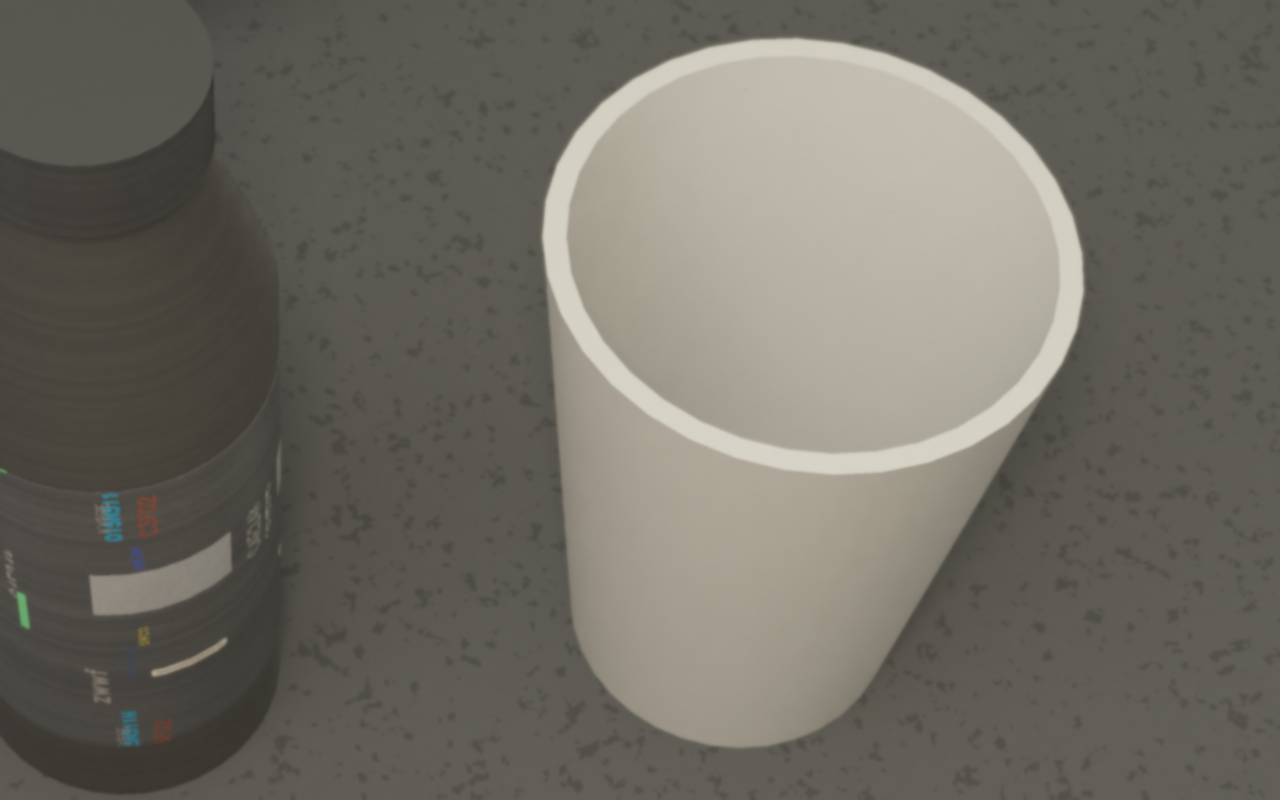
camera depth of the cup at x=787, y=325 (inches)	18.0
pixel x=182, y=111 z distance from camera (inches)	13.5
range to pixel x=285, y=241 (inches)	19.9
distance camera to pixel x=370, y=225 (inches)	20.1
range to pixel x=1159, y=223 (inches)	20.7
pixel x=262, y=611 depth value (inches)	16.9
